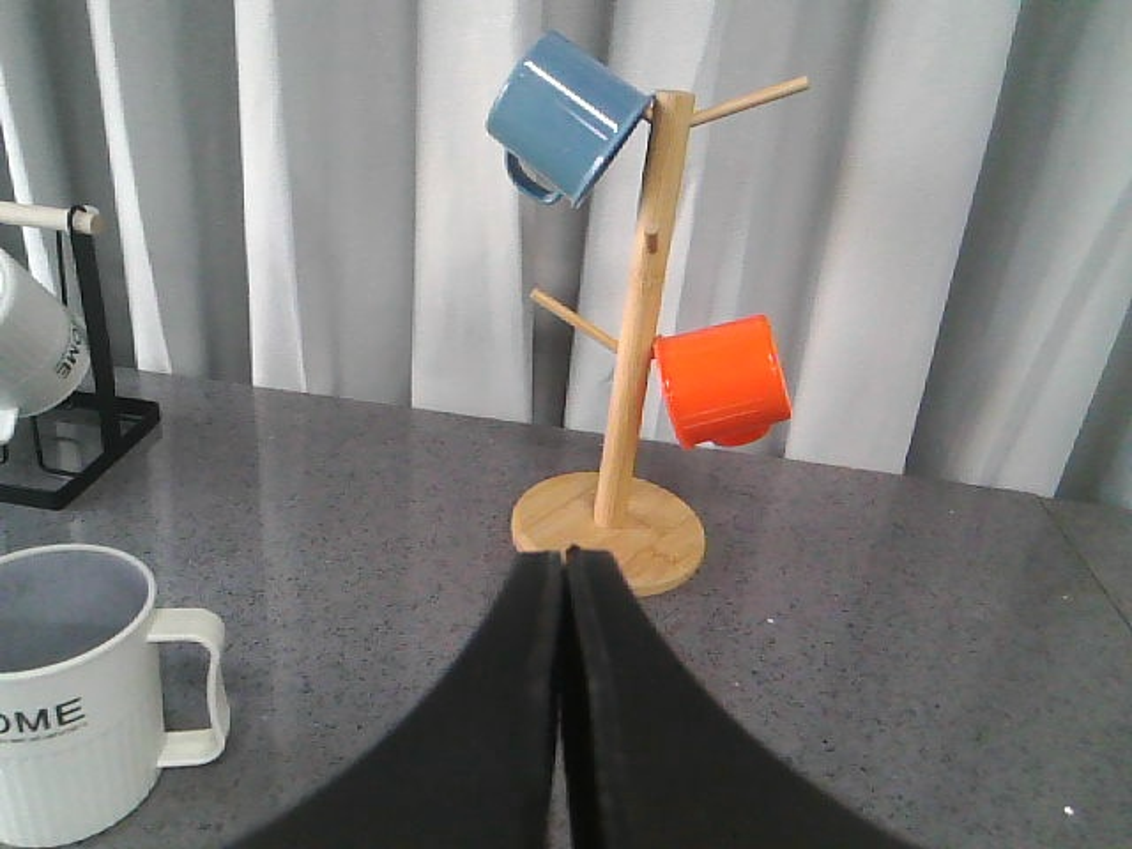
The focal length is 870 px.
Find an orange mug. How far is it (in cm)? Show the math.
Pixel: (720, 372)
Opposite edges: (709, 328), (738, 445)
Apparent span = √((738 - 709)² + (445 - 328)²) = 121 px
Real span ≈ 7.3 cm
Distance from the camera = focal length · real span / apparent span = 870 · 7.3 / 121 = 52.5 cm
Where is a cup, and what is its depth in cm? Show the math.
Pixel: (563, 115)
Opposite edges: (503, 86), (609, 160)
Apparent span = √((609 - 503)² + (160 - 86)²) = 129 px
Real span ≈ 6.8 cm
Distance from the camera = focal length · real span / apparent span = 870 · 6.8 / 129 = 45.9 cm
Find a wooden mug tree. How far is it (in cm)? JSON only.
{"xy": [607, 508], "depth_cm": 57.4}
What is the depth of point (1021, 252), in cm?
62.6
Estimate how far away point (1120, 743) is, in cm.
46.7
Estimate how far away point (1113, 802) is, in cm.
43.2
